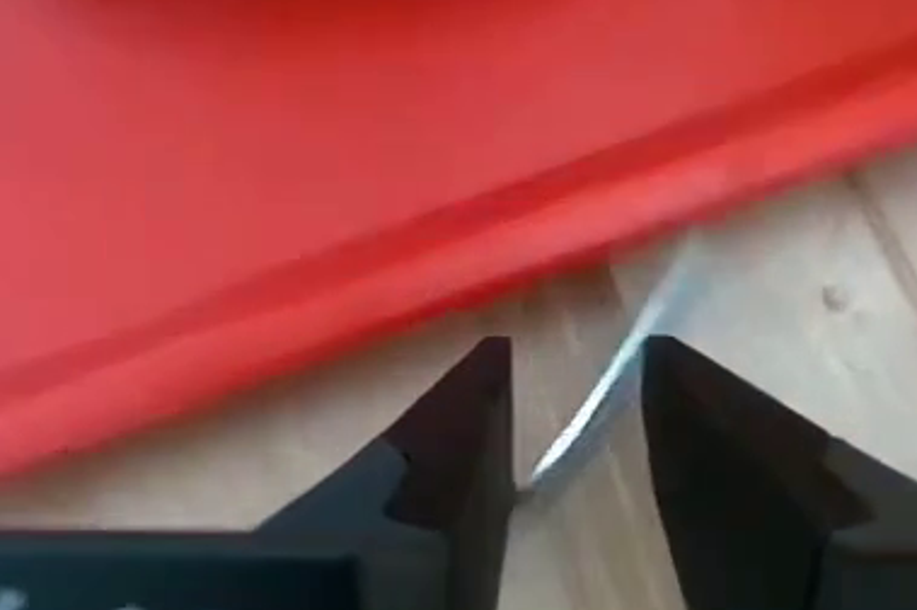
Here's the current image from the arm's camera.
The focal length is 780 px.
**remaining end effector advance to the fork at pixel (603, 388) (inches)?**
0.3 in

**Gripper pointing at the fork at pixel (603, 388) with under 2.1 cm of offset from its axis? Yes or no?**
yes

